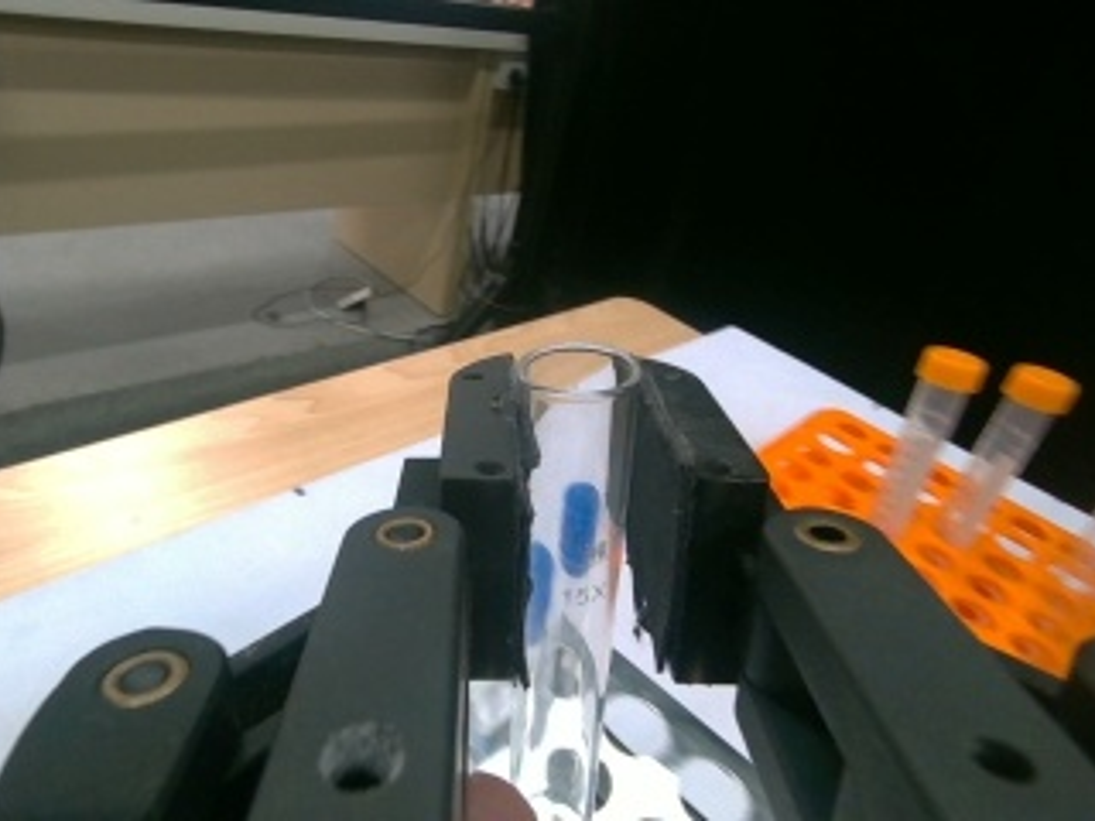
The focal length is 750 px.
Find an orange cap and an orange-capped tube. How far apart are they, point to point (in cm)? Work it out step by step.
Orange cap: at (949, 367), depth ≈ 29.2 cm
Orange-capped tube: at (1038, 391), depth ≈ 28.8 cm
Difference in the image plane ≈ 3.4 cm
Depth difference = 29.2 − 28.8 = 0.4 cm
Distance = √(difference in the image plane² + depth difference²) = √(3.4² + 0.4²) = 3.4 cm
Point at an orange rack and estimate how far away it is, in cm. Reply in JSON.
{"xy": [1018, 586], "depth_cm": 31.0}
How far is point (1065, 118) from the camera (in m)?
0.883
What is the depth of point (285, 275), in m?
2.067
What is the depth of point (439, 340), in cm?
188.6
